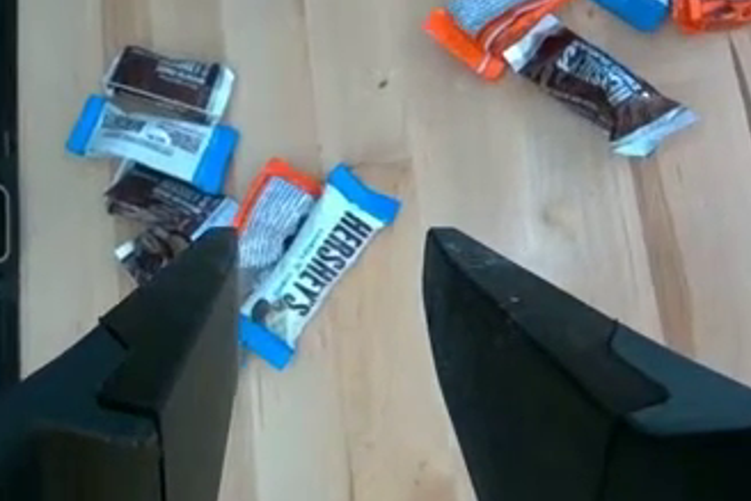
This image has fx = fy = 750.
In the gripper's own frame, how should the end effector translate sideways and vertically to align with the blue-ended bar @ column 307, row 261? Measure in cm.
0.2 cm to the right and 10.8 cm down
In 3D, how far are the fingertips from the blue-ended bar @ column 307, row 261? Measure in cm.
about 22.1 cm
